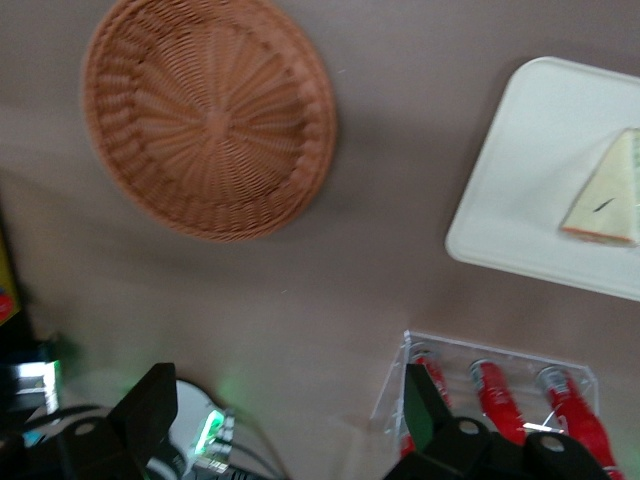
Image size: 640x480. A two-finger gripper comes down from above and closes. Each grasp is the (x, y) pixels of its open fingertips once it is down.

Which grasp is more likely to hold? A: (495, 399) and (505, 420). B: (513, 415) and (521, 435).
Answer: A

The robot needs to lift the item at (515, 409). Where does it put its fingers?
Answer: [[486, 417], [523, 408]]

